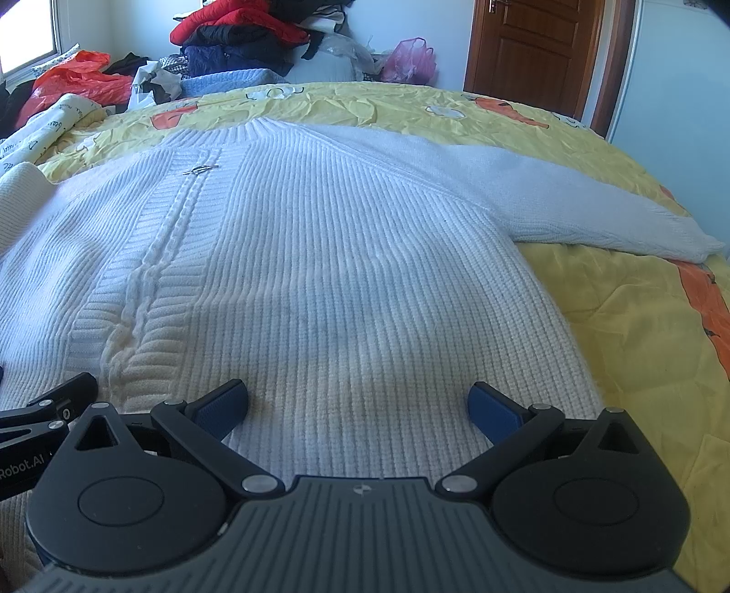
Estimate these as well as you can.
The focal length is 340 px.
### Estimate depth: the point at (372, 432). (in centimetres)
13.2 centimetres

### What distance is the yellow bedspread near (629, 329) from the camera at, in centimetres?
17.4 centimetres

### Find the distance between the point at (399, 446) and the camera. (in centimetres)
12.8 centimetres

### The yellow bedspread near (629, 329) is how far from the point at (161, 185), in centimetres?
40.3 centimetres

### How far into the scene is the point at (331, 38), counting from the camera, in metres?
1.375 metres

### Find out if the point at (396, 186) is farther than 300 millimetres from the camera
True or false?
False

